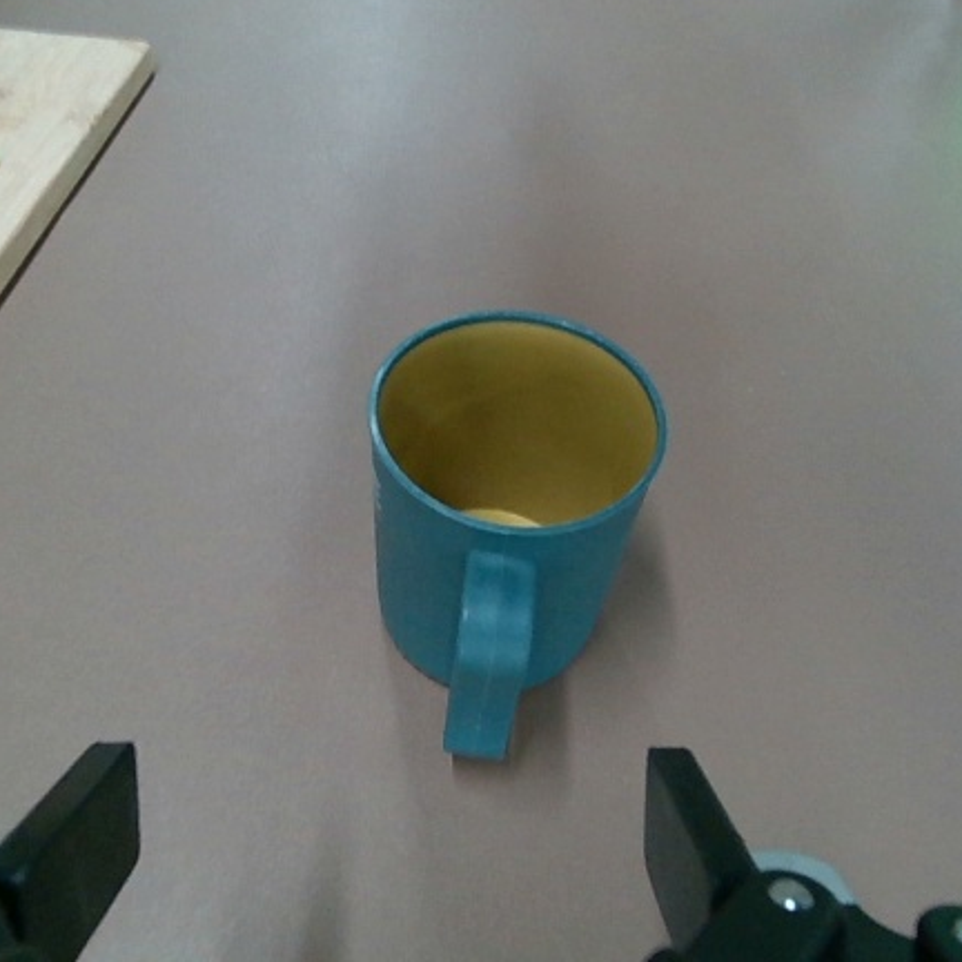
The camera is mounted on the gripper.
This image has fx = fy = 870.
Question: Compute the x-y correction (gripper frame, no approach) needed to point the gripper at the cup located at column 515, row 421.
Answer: 3.2 cm to the right and 5.6 cm up.

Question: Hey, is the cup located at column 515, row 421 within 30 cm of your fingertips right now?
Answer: Yes.

